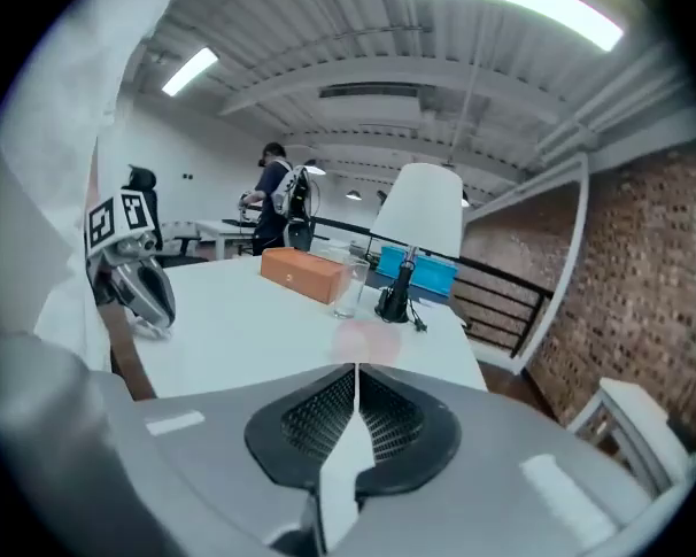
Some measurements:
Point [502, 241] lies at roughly 2.76 m from the camera.
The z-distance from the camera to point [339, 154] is 4.32 m.
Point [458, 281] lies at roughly 1.71 m from the camera.
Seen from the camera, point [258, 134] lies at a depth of 3.12 m.
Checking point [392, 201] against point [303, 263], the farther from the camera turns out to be point [303, 263].
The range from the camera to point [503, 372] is 1.33 m.
